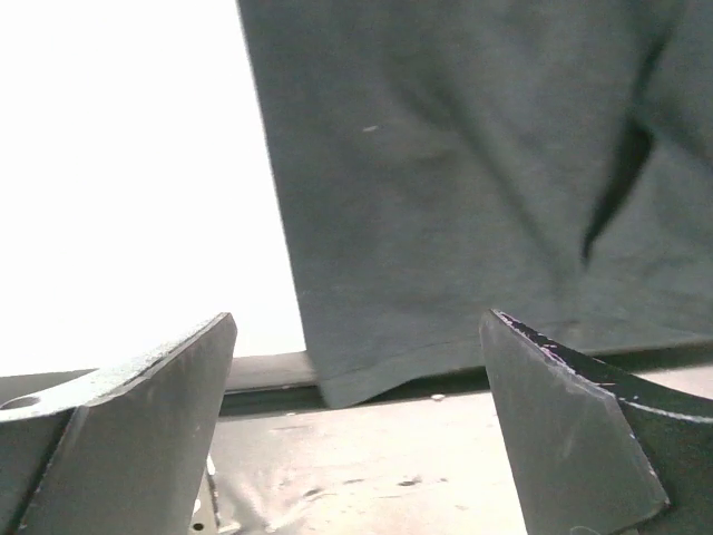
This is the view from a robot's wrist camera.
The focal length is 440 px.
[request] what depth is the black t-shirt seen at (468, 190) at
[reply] About 8.0 inches.
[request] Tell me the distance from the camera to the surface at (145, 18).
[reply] Estimated at 6.6 inches.
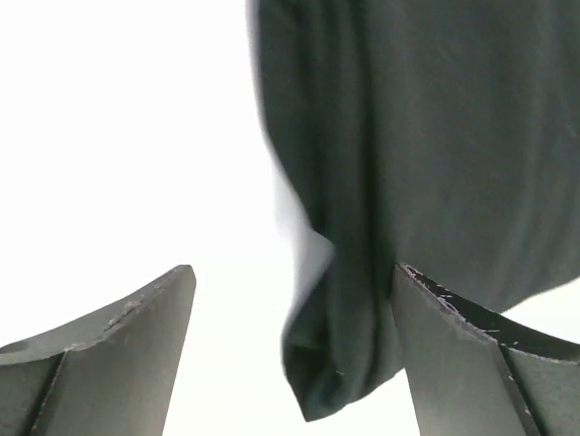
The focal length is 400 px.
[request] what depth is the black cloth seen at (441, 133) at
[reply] About 6.8 inches.
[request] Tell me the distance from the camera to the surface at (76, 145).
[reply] Estimated at 4.8 inches.
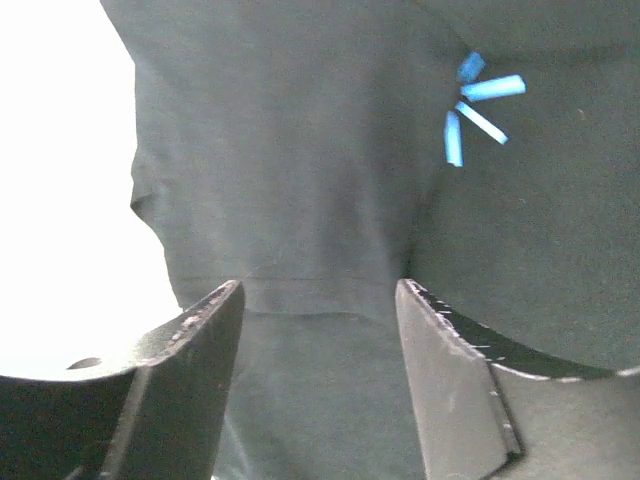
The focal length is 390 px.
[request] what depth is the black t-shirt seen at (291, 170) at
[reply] About 8.1 inches.
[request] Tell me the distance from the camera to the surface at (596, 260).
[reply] Estimated at 5.4 inches.
